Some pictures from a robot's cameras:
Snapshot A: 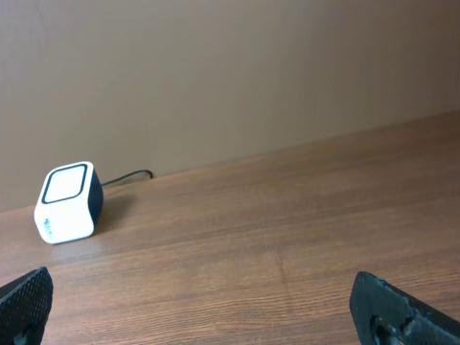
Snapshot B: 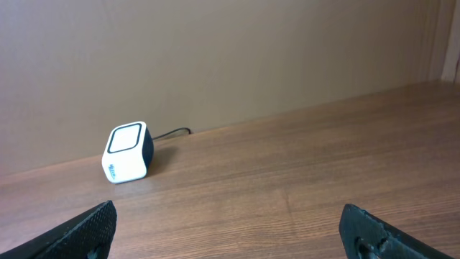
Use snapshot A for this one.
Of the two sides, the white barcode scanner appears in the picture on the left.
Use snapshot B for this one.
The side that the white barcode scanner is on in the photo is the left.
